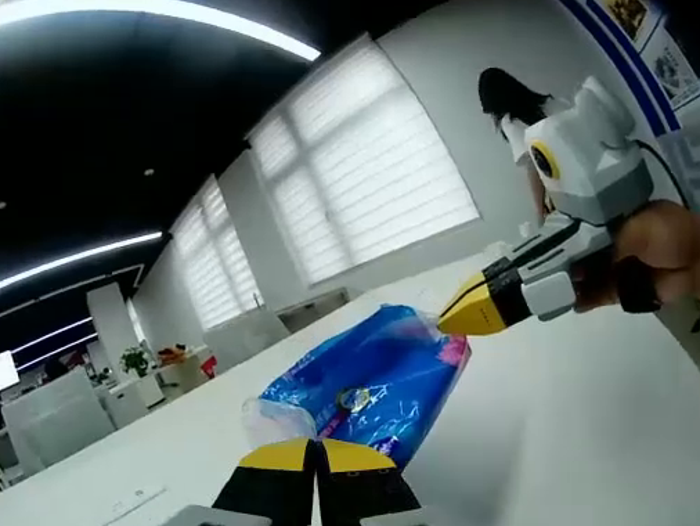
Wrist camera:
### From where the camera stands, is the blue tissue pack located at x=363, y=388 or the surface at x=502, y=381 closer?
the blue tissue pack located at x=363, y=388

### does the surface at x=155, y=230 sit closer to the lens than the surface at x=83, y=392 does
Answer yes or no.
no

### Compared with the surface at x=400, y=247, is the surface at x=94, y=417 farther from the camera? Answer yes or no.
no

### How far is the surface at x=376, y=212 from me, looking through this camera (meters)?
2.32m

